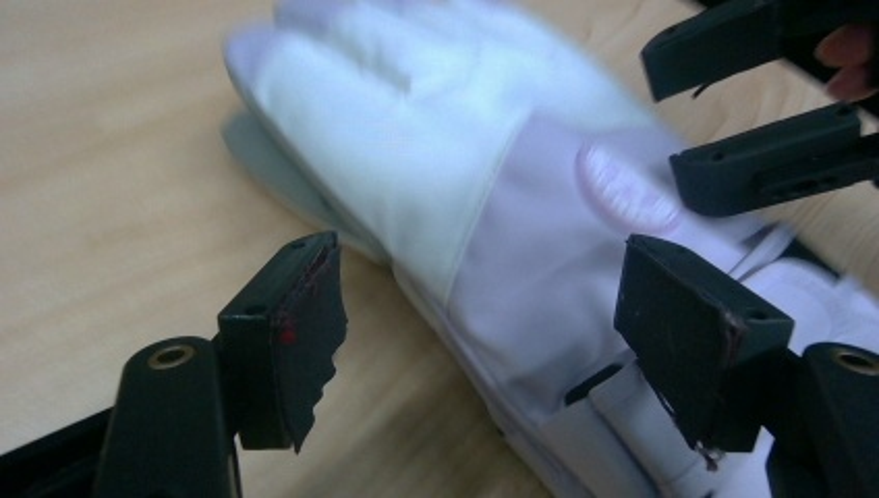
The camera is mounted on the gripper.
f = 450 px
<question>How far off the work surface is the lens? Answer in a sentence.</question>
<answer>It's 15.8 centimeters up.</answer>
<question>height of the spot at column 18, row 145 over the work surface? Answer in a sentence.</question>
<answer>It's 0.0 centimeters up.</answer>
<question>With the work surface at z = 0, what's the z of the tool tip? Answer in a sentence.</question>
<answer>I'd estimate 6.1 centimeters.</answer>
